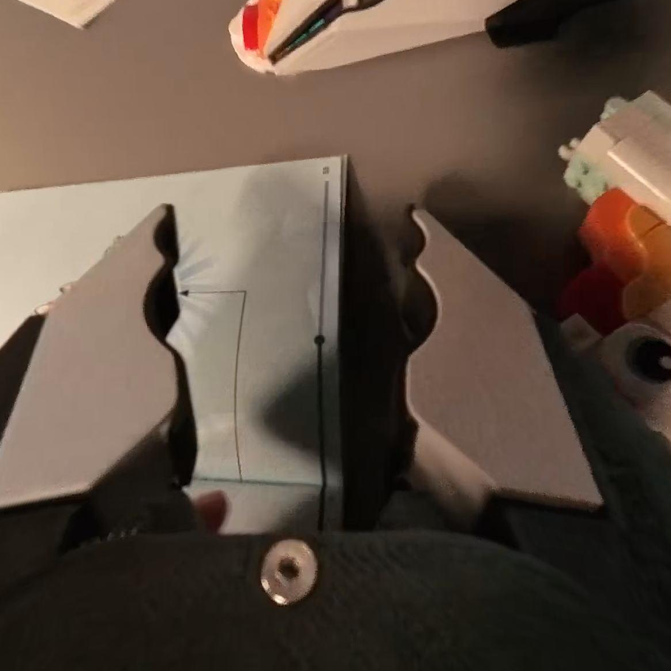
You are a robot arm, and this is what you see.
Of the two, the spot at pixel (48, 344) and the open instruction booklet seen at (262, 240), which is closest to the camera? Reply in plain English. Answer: The spot at pixel (48, 344), by the look of it.
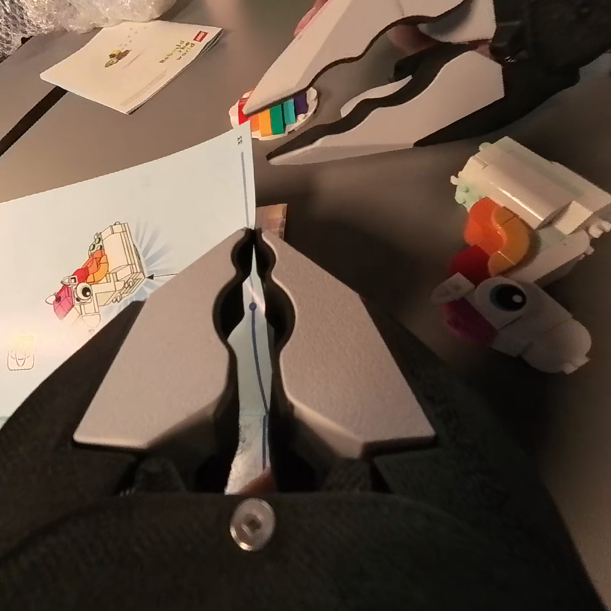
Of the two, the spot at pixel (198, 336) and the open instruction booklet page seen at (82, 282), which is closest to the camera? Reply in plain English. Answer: The spot at pixel (198, 336), by the look of it.
